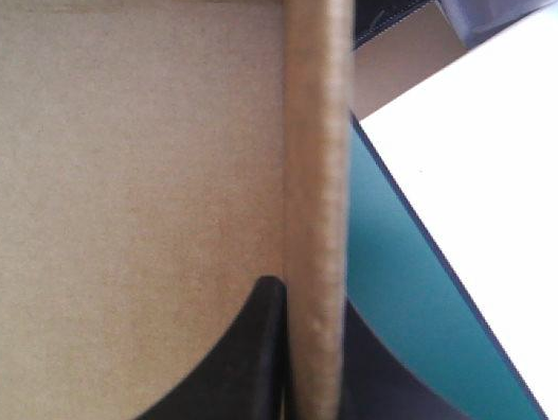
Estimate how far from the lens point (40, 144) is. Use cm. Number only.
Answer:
17.0
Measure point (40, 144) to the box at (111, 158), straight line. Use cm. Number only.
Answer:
2.3
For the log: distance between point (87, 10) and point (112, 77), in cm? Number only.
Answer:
2.3
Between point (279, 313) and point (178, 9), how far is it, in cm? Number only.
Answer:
10.8
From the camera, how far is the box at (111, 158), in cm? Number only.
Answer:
16.9
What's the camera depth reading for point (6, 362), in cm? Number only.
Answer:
18.2
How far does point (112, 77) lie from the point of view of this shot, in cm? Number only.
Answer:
16.6
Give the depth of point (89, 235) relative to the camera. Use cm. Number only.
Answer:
17.3
